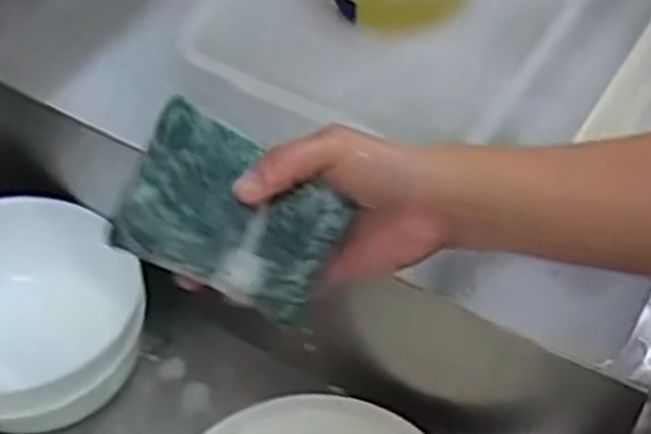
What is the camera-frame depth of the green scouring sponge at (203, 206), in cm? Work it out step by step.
Edge pixels: (139, 163), (323, 272)
Real span across the view ≈ 10.6 cm
Apparent span = √((323 - 139)² + (272 - 163)²) = 214 px
Focal length ≈ 890 px
Distance from the camera = focal length · real span / apparent span = 890 · 10.6 / 214 = 44.1 cm
